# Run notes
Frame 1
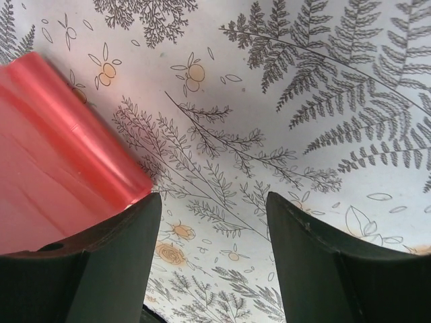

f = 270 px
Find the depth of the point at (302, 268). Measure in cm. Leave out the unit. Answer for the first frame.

9.0

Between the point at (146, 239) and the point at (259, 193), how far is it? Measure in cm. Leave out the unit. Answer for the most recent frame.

8.7

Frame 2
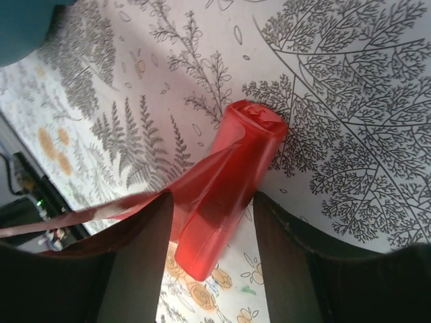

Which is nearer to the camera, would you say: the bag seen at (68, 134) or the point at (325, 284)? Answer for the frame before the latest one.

point at (325, 284)

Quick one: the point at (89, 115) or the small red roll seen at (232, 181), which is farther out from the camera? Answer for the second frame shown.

point at (89, 115)

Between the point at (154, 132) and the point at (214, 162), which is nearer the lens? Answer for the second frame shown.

point at (214, 162)

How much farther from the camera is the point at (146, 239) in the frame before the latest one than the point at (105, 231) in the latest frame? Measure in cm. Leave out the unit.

3.0

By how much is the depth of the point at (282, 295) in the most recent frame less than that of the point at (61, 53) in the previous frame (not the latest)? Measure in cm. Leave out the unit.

9.2

